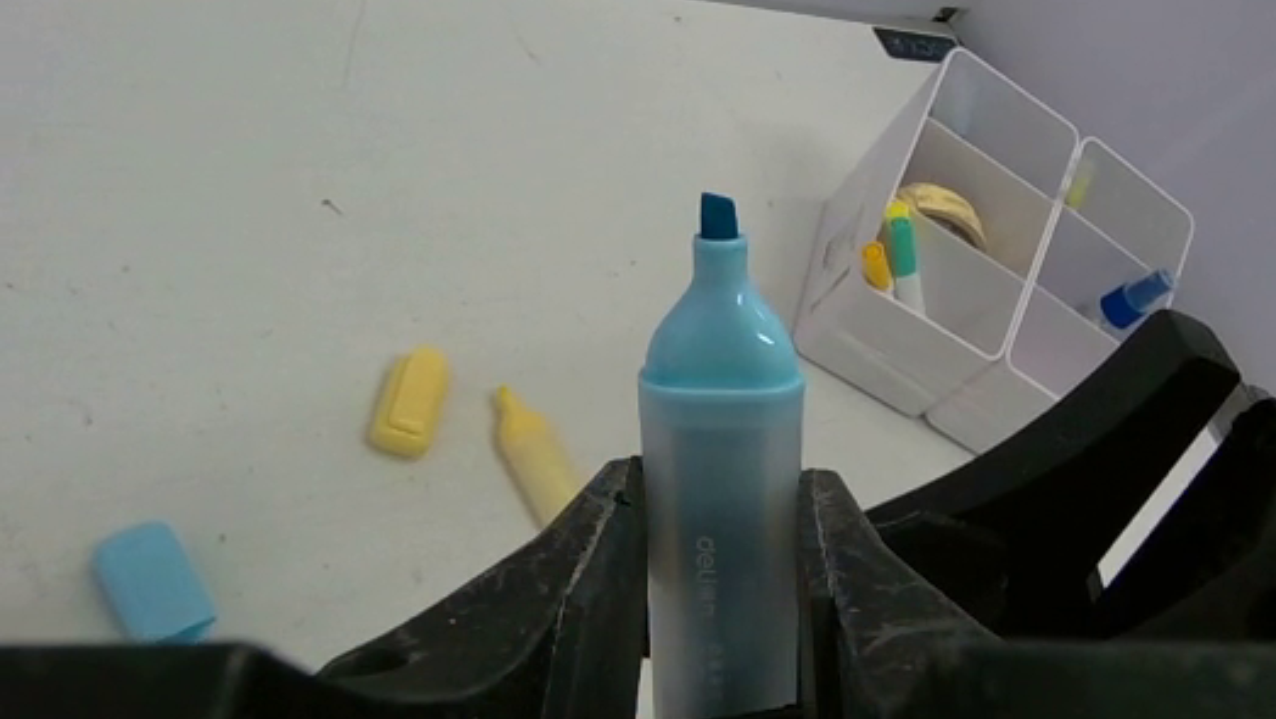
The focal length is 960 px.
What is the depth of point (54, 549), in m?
0.311
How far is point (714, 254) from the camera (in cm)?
12.8
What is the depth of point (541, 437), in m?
0.415
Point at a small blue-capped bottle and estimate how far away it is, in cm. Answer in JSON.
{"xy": [722, 386], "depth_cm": 13.0}
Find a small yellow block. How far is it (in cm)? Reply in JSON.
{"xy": [407, 408], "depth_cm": 38.4}
